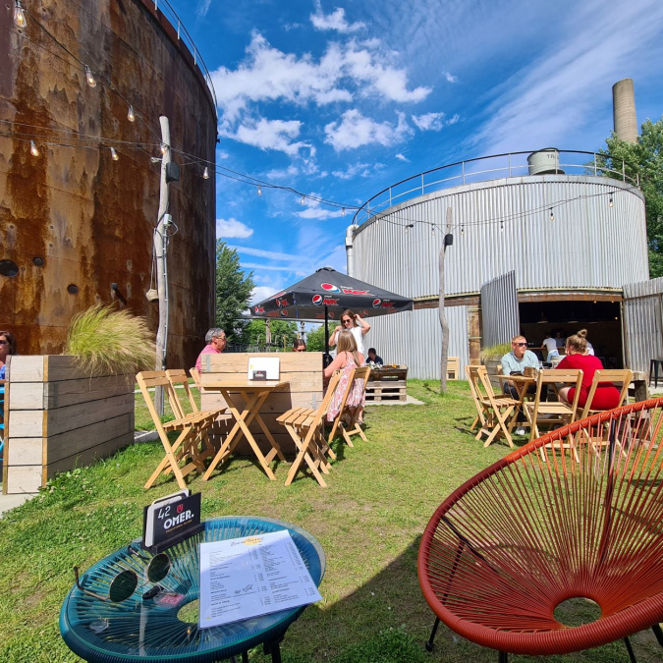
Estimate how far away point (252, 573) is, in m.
1.147
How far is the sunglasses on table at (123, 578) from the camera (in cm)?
115.7
